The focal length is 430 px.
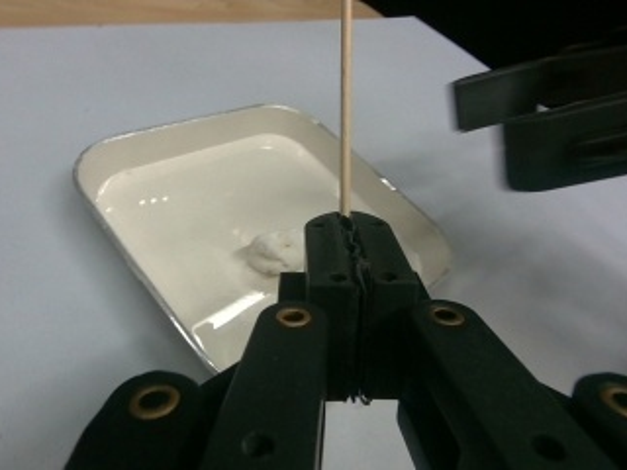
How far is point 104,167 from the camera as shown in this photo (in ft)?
0.670

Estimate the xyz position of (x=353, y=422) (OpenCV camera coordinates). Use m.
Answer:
(0.016, 0.074, 0.169)

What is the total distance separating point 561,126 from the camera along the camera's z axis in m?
0.126

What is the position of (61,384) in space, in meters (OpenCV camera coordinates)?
(-0.087, 0.052, 0.145)

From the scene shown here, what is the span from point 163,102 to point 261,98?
7.1 cm

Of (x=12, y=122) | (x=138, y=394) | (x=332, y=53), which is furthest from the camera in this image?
(x=332, y=53)

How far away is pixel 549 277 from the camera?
0.273 m

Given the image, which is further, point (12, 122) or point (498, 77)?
point (12, 122)

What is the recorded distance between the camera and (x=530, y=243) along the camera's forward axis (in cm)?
29.1

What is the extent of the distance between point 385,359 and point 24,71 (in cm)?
27.7

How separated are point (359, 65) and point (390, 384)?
370 mm

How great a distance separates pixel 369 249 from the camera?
0.089 meters

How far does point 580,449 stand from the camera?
0.047 m

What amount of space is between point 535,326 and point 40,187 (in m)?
0.266

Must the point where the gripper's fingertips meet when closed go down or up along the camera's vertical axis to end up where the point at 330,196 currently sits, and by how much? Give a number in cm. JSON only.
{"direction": "up", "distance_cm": 2.5}

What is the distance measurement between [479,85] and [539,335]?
0.139 meters

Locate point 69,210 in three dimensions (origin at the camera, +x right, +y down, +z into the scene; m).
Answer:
(-0.112, -0.011, 0.192)

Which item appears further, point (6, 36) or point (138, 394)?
point (6, 36)

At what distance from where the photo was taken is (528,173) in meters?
0.133

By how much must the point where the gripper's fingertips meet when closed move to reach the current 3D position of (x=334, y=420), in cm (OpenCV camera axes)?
(0.1, 7.1, 5.5)

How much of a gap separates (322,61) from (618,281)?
286mm

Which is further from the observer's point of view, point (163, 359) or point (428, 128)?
point (428, 128)

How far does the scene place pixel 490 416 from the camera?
5.0cm

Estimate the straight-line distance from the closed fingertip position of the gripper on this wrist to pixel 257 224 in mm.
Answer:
116

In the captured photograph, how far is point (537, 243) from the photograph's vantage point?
0.294 metres

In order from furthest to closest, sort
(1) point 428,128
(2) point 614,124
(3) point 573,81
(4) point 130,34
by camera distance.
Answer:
(1) point 428,128
(4) point 130,34
(3) point 573,81
(2) point 614,124

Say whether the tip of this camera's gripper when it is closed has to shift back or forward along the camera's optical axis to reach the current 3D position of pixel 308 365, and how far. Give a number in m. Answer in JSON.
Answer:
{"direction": "back", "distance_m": 0.051}
